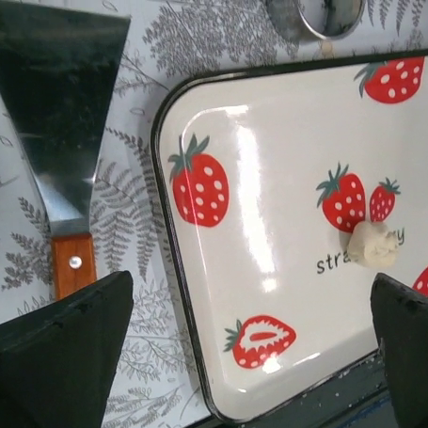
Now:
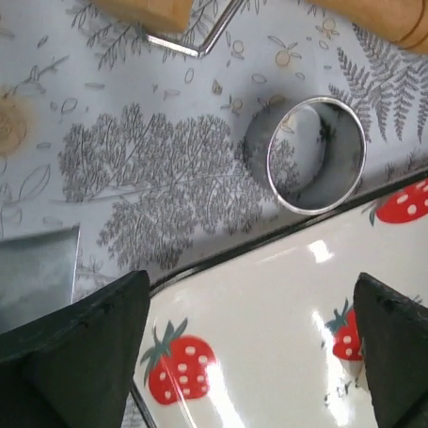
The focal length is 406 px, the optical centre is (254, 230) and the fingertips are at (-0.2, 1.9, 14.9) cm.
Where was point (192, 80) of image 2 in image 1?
out of view
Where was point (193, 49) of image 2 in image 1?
out of view
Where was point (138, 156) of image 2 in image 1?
out of view
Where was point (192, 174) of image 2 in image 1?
[225, 2]
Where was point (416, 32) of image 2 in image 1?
out of view
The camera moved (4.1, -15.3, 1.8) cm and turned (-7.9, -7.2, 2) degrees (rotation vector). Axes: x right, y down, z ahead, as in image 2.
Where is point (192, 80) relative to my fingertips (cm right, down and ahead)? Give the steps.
Same point in image 1: out of view, so can't triangulate
Estimated depth ≈ 20.5 cm
Right of the camera = (x − centre x) × depth / focal length = (192 − 254) × 20.5 / 406 = -3.1 cm
Down from the camera = (y − centre y) × depth / focal length = (80 − 230) × 20.5 / 406 = -7.6 cm
Offset = (right, down, depth) − fingertips = (-3.1, -7.6, 20.5) − (-0.2, 1.9, 14.9) = (-2.9, -9.5, 5.6) cm
Between the fingers? no
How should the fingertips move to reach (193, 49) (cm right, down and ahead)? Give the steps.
Same point in image 1: out of view, so can't triangulate
Estimated depth ≈ 20.0 cm
Right of the camera = (x − centre x) × depth / focal length = (193 − 254) × 20.0 / 406 = -3.0 cm
Down from the camera = (y − centre y) × depth / focal length = (49 − 230) × 20.0 / 406 = -8.9 cm
Offset = (right, down, depth) − fingertips = (-3.0, -8.9, 20.0) − (-0.2, 1.9, 14.9) = (-2.8, -10.8, 5.1) cm
Between the fingers? no
